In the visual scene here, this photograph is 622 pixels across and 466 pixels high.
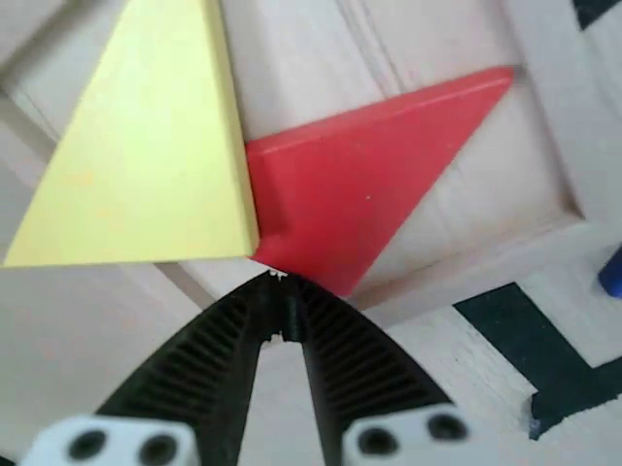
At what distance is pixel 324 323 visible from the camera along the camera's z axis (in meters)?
0.10

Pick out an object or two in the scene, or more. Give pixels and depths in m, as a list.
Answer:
- red triangle [379, 183]: 0.106 m
- yellow triangle [155, 165]: 0.102 m

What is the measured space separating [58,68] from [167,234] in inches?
1.75

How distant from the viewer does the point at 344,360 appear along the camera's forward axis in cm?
9.3

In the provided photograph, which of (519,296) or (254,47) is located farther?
(519,296)

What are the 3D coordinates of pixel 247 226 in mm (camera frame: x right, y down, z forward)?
(-14, 0, 108)

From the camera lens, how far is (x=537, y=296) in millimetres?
129

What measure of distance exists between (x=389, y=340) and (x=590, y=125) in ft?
0.21

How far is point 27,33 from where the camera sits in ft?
0.31

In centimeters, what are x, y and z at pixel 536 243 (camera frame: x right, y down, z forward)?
(6.1, 0.4, 11.8)

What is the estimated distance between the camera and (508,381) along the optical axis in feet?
0.49

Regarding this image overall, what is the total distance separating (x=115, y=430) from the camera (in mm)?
73

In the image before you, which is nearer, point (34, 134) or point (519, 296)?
point (34, 134)

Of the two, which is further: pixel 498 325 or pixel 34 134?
pixel 498 325

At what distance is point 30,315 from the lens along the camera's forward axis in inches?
5.81

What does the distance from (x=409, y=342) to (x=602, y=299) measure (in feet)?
0.19

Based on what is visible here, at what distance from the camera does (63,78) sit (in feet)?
0.33
